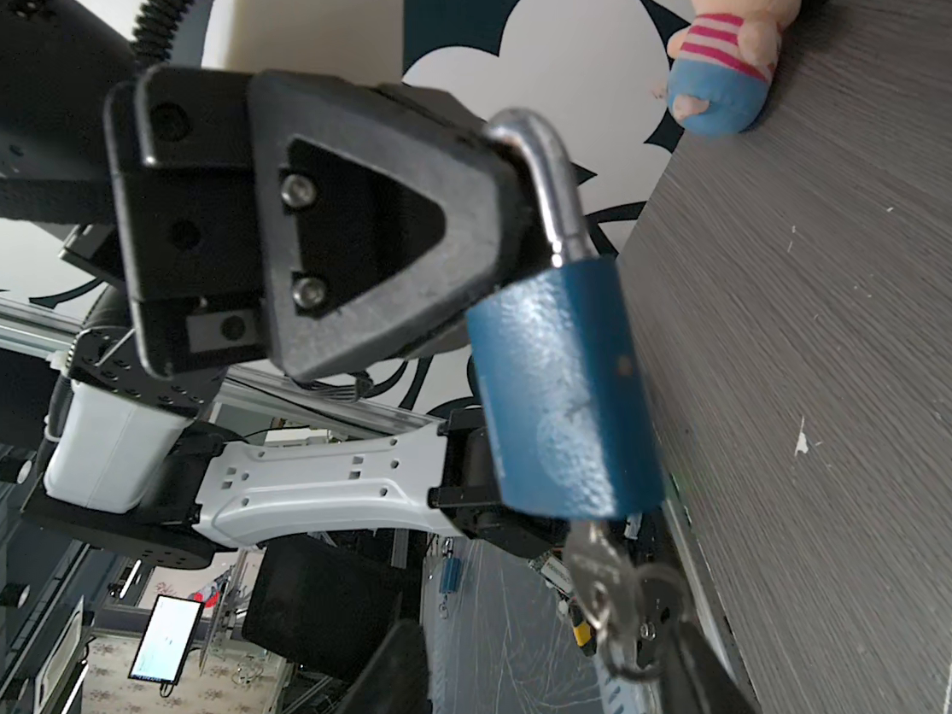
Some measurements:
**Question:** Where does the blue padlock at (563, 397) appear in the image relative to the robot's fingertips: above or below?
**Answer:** above

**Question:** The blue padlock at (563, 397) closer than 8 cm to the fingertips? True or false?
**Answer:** true

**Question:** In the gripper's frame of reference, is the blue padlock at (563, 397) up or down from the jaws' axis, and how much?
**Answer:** up: 4.2 cm

